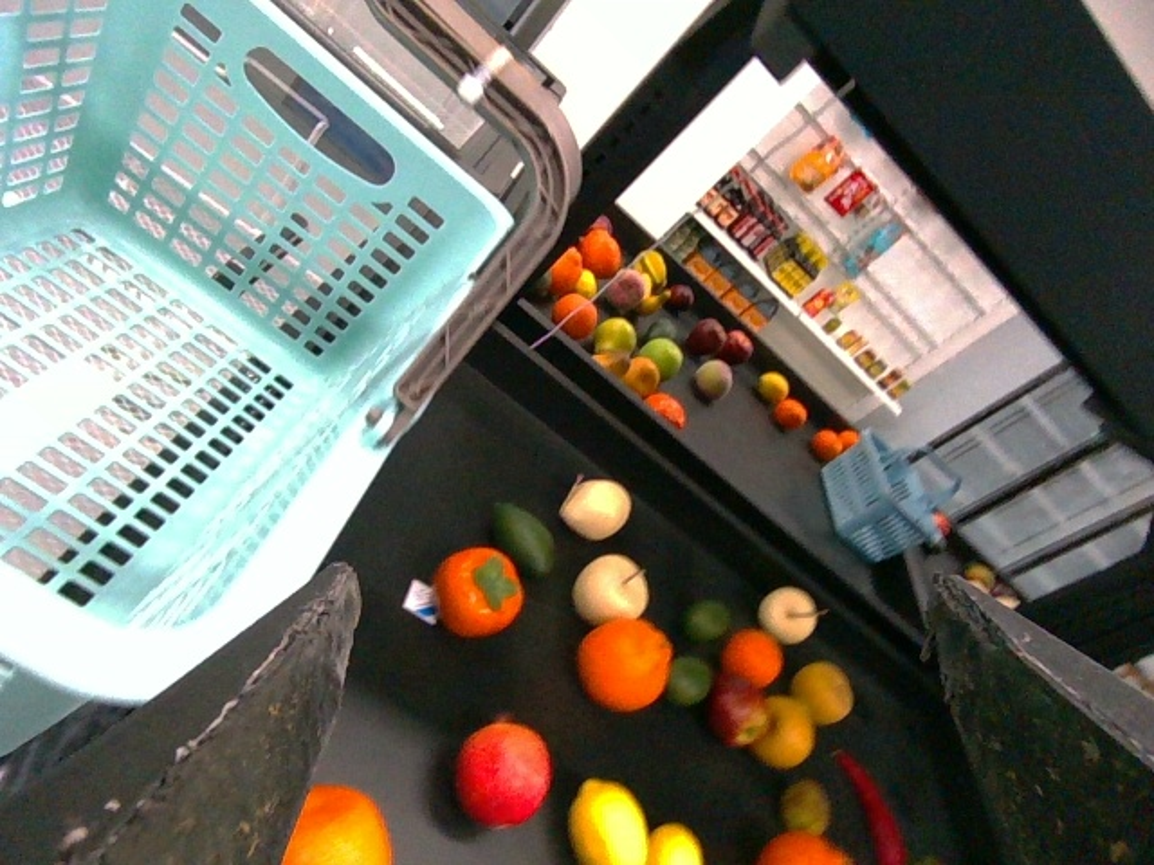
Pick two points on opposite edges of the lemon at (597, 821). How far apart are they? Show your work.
Actual size ≈ 7.0 cm
Edges: (568, 821), (646, 821)
Size in the image = 646 − 568 = 78 px
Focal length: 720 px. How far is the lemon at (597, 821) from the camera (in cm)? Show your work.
Depth = focal length × actual size / size in the image = 720 × 7.0 / 78 = 64.6 cm
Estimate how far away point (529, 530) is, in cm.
78.3
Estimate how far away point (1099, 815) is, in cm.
7.2
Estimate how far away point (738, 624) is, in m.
1.085
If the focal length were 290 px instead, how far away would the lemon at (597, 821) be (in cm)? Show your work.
Depth = focal length × actual size / size in the image = 290 × 7.0 / 78 = 26.0 cm
